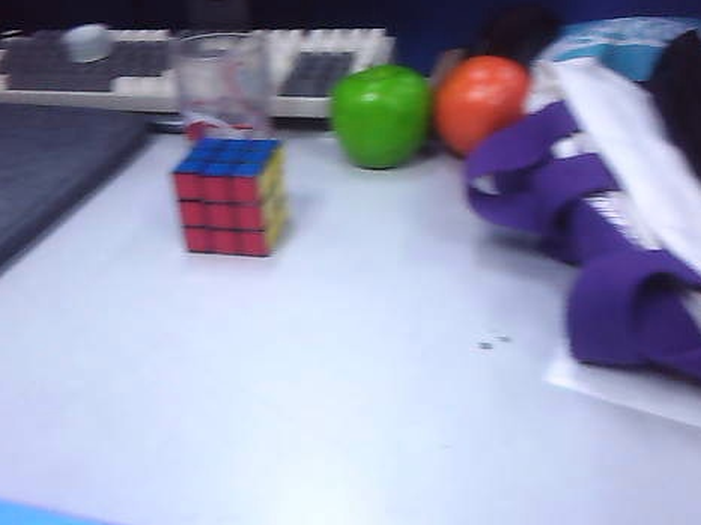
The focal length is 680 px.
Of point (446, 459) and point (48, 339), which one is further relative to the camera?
point (48, 339)

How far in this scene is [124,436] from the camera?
30.2 centimetres

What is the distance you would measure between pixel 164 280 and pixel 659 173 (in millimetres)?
286

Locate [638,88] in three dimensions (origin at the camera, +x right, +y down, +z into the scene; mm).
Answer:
(193, -117, 478)

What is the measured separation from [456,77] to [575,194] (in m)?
0.19

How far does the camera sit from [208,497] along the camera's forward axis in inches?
10.71

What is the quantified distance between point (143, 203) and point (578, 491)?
0.36 meters

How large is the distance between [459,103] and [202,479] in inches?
13.57

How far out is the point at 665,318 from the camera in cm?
30.9

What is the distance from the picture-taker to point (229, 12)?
0.71 m

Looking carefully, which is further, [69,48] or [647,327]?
[69,48]

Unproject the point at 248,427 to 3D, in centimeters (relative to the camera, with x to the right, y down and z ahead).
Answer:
(-4.6, 7.5, 30.6)

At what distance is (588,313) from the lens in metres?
0.31

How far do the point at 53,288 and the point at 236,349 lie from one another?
0.446 feet

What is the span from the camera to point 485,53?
0.57 m

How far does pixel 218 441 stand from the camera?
0.30m

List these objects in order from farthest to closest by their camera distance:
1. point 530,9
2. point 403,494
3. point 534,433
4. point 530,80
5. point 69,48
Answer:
point 69,48 > point 530,9 > point 530,80 > point 534,433 > point 403,494

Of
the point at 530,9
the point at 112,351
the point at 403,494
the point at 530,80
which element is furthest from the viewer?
the point at 530,9

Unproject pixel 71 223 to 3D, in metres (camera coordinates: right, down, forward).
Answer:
(-0.199, -0.028, 0.479)

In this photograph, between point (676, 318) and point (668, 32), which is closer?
point (676, 318)

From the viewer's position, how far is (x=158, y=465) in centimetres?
28.7

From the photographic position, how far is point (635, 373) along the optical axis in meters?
0.33

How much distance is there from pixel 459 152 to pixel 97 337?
0.31 meters
